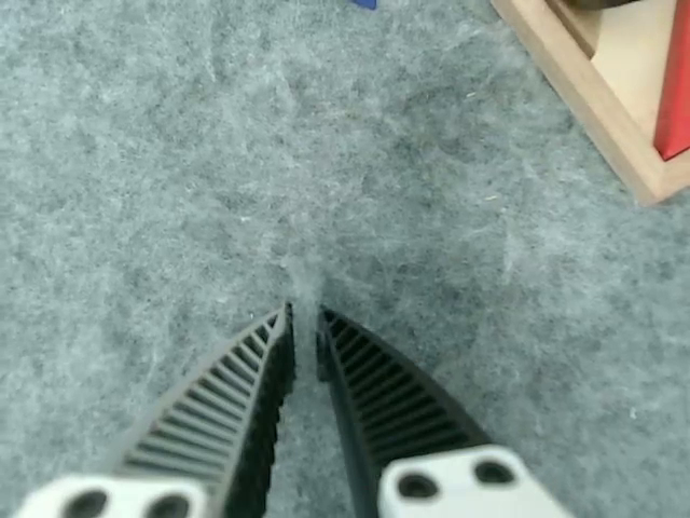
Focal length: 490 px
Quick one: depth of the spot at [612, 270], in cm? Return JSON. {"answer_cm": 15}
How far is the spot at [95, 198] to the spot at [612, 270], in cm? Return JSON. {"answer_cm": 17}
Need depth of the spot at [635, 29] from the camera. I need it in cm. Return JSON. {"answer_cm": 17}
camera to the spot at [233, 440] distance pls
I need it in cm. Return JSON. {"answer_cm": 9}
